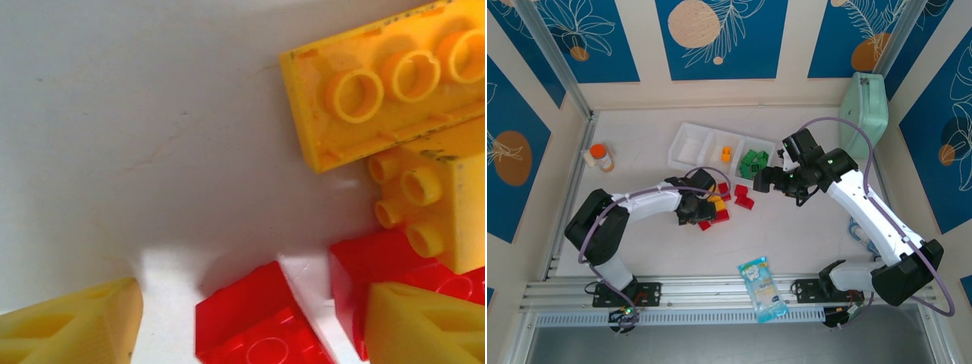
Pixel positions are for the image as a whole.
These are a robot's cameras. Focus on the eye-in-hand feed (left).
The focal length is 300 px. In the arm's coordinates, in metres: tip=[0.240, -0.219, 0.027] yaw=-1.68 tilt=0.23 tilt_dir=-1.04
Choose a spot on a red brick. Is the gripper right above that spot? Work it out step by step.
Red brick: at (258, 334)
Going straight down, the gripper lands at: (248, 292)
Offset right in the image ≈ 0.000 m
Offset up in the image ≈ -0.003 m
Image right, in the arm's axes = (cos(yaw), sin(yaw)) = (cos(-1.68), sin(-1.68)) = (-0.109, -0.994)
Image up, in the arm's axes = (-sin(yaw), cos(yaw)) = (0.994, -0.109)
Move = offset right × image right + offset up × image up = 0.000 × (-0.109, -0.994) + (-0.003) × (0.994, -0.109) = (-0.003, 0.000) m
Goal = tip + move = (0.240, -0.219) + (-0.003, 0.000) = (0.237, -0.219) m
Distance to move = √((-0.003)² + 0.000²) = 0.003 m
Lined up (within 0.02 m)? 0.003 < 0.02, so yes
